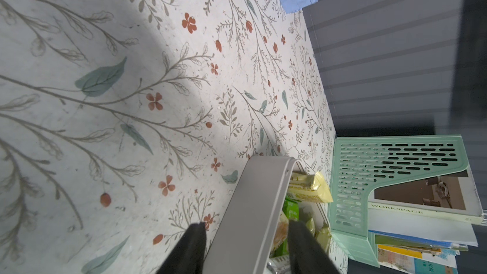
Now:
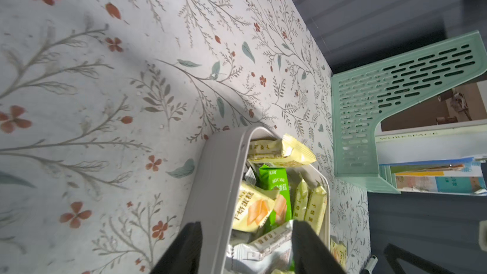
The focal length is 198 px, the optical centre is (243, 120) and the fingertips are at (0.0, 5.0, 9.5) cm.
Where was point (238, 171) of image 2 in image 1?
[282, 189]
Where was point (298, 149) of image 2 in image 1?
[322, 187]
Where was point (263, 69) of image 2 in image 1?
[291, 115]
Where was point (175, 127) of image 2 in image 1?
[233, 141]
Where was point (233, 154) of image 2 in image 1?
[278, 175]
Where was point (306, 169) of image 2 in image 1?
[314, 211]
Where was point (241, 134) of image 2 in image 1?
[285, 160]
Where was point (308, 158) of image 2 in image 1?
[328, 197]
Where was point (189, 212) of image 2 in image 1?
[227, 214]
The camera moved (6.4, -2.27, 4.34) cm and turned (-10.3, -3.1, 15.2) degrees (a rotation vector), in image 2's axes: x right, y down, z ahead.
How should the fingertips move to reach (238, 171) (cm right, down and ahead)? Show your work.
Match in image 1: (282, 189)
Lens distortion: small
With the camera's turn undone = (282, 189) rotated by (10.3, 3.1, -15.2) degrees = (303, 139)
Parallax in x = 303 - 238 = 65 px
Pixels from centre = 303 - 243 = 60 px
Depth = (focal length · move right - pixels from centre · move ahead) / parallax = (198 · 6.4 - 60 · 4.34) / 65 = (1267.2 - 260.4) / 65 = 1006.8 / 65 = 15.5 cm
Right of the camera ≈ -0.4 cm
Down from the camera ≈ 3.8 cm
Offset = (right, down, depth) - fingertips = (-0.4, 3.8, 15.5) - (0.0, 5.0, 9.5) = (-0.4, -1.2, 6.0) cm
If I closed now, would that point be between the fingertips? no
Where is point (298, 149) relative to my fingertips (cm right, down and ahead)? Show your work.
Match in image 1: (322, 187)
Lens distortion: small
With the camera's turn undone = (322, 187) rotated by (10.3, 3.1, -15.2) degrees = (342, 127)
Parallax in x = 342 - 298 = 44 px
Pixels from centre = 342 - 243 = 99 px
Depth = (focal length · move right - pixels from centre · move ahead) / parallax = (198 · 6.4 - 99 · 4.34) / 44 = (1267.2 - 429.66) / 44 = 837.54 / 44 = 19.0 cm
Right of the camera = (x - centre x) · depth / focal length = (298 - 243) · 19.0 / 198 = 5.3 cm
Down from the camera = (y - centre y) · depth / focal length = (149 - 120) · 19.0 / 198 = 2.8 cm
Offset = (right, down, depth) - fingertips = (5.3, 2.8, 19.0) - (0.0, 5.0, 9.5) = (5.3, -2.2, 9.5) cm
If I closed now, would that point be between the fingertips? no
